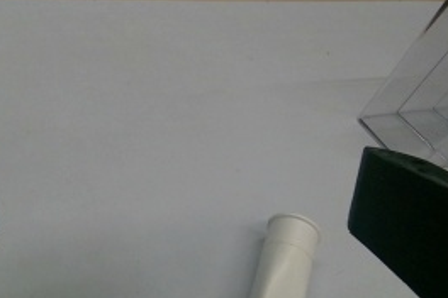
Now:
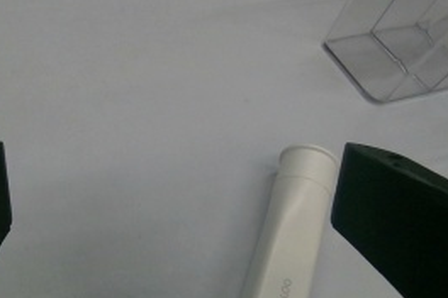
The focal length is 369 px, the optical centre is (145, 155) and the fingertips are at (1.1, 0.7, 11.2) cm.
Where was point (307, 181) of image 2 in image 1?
[292, 248]
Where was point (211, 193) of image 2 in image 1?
[204, 255]
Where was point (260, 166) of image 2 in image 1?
[250, 232]
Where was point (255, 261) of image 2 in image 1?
out of view
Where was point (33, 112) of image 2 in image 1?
[43, 169]
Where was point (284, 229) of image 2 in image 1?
[271, 291]
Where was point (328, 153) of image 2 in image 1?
[311, 222]
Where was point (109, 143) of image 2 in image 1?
[112, 201]
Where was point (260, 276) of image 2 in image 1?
out of view
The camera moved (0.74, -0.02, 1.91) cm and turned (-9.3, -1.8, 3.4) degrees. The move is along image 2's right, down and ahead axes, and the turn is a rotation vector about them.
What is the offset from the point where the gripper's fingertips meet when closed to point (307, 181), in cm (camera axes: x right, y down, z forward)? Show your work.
Match in image 1: (292, 248)
Lens distortion: small
Corrected for the turn = (292, 248) rotated by (9.3, 1.8, -3.4) degrees = (305, 178)
Parallax in y = 178 - 181 = -3 px, too small to triangulate
Depth by eye: about 15.5 cm
Right of the camera = (x - centre x) * depth / focal length = (307 - 145) * 15.5 / 369 = 6.8 cm
Down from the camera = (y - centre y) * depth / focal length = (181 - 155) * 15.5 / 369 = 1.1 cm
Offset = (right, down, depth) - fingertips = (6.8, 1.1, 15.5) - (1.1, 0.7, 11.2) = (5.7, 0.4, 4.3) cm
If I closed now, would that point be between the fingertips? no
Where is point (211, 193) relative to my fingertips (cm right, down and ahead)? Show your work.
Match in image 1: (204, 255)
Lens distortion: small
Corrected for the turn = (204, 255) rotated by (9.3, 1.8, -3.4) degrees = (218, 189)
Parallax in x = 218 - 211 = 7 px, too small to triangulate
Depth by eye: about 17.5 cm
Right of the camera = (x - centre x) * depth / focal length = (211 - 145) * 17.5 / 369 = 3.1 cm
Down from the camera = (y - centre y) * depth / focal length = (193 - 155) * 17.5 / 369 = 1.8 cm
Offset = (right, down, depth) - fingertips = (3.1, 1.8, 17.5) - (1.1, 0.7, 11.2) = (2.0, 1.1, 6.3) cm
If I closed now, would that point be between the fingertips? no
